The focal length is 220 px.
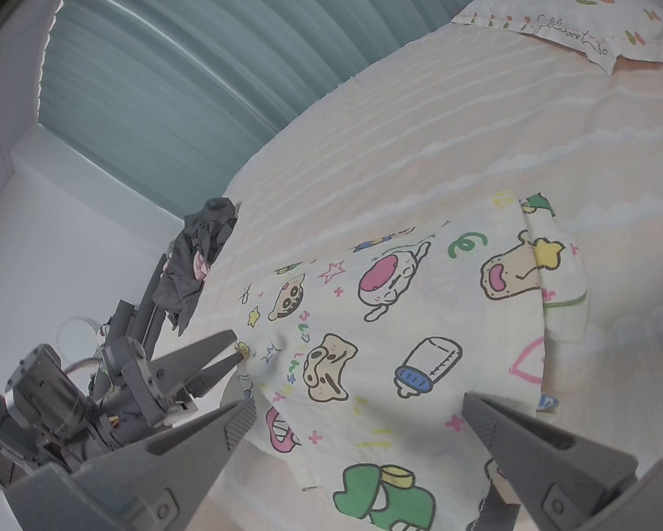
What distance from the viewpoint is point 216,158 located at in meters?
1.676

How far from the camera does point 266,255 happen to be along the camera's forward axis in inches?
14.66

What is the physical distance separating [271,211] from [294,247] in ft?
0.647

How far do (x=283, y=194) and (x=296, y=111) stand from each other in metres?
1.226

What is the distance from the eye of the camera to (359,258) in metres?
0.164

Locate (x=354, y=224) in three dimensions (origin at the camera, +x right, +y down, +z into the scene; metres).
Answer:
(0.026, -0.047, 0.251)

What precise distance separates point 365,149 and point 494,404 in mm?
365

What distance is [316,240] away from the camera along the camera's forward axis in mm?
287

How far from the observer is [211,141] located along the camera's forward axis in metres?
1.542

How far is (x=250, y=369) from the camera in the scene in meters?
0.201

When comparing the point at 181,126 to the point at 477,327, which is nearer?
the point at 477,327

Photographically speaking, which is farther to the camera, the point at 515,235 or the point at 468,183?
the point at 468,183

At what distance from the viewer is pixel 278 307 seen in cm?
20.4

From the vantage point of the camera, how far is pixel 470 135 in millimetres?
199

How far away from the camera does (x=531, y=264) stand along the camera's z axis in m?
0.079

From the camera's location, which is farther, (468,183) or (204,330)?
(204,330)

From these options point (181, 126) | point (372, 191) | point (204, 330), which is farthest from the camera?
point (181, 126)

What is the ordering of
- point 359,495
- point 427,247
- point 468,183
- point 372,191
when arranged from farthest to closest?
point 372,191 → point 468,183 → point 427,247 → point 359,495

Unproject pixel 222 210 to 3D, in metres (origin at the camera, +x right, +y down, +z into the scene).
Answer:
(-0.366, -0.188, 0.709)

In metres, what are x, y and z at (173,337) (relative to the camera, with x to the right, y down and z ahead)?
(-0.539, 0.225, 0.637)

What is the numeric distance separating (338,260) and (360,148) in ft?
0.836

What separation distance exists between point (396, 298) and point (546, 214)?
0.105 meters

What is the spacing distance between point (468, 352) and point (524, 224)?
7.5 cm
